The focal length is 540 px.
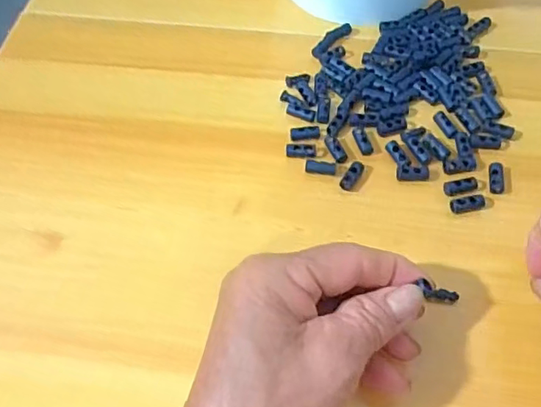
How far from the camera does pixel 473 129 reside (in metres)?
0.326

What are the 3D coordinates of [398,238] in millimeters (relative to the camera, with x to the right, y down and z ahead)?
(70, 19, 294)

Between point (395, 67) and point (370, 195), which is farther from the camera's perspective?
point (395, 67)

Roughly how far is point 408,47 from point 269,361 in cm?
25.2

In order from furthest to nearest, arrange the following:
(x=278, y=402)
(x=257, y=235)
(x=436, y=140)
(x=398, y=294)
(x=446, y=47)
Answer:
1. (x=446, y=47)
2. (x=436, y=140)
3. (x=257, y=235)
4. (x=398, y=294)
5. (x=278, y=402)

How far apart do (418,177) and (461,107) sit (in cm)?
6.3

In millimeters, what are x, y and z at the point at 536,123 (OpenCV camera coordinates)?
(166, -50, 333)

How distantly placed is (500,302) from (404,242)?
0.186ft

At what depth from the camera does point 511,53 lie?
363 millimetres

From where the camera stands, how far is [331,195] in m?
0.308

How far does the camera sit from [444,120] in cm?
33.1

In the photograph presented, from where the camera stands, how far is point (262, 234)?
0.293 metres

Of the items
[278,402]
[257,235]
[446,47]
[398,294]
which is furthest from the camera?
[446,47]

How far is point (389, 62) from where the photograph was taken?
1.166ft

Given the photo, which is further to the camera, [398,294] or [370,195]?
[370,195]

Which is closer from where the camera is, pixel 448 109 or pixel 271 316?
pixel 271 316

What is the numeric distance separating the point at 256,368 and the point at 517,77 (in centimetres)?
27.0

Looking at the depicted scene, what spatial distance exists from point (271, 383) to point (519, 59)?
286 millimetres

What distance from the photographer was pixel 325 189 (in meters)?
0.310

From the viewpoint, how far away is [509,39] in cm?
37.0

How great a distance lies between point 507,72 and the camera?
355 mm

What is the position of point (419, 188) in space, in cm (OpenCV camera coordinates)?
(8.6, -0.8, 31.0)

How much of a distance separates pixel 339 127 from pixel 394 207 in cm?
6.2
